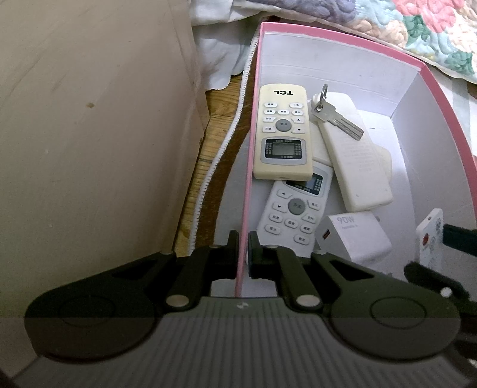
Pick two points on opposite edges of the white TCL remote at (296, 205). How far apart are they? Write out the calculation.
Actual size ≈ 5.2 cm
Endpoints: (269, 197), (323, 213)
Size in pixels = sqrt((323 - 269)^2 + (213 - 197)^2) = 56 px
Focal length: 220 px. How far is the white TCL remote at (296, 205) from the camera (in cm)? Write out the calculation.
Distance = focal length * actual size / size in pixels = 220 * 5.2 / 56 = 20.4 cm
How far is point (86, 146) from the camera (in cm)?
7.8
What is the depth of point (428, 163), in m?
0.180
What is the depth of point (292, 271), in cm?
7.4
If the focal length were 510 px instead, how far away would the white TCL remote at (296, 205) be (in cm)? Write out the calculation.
Distance = focal length * actual size / size in pixels = 510 * 5.2 / 56 = 47.4 cm
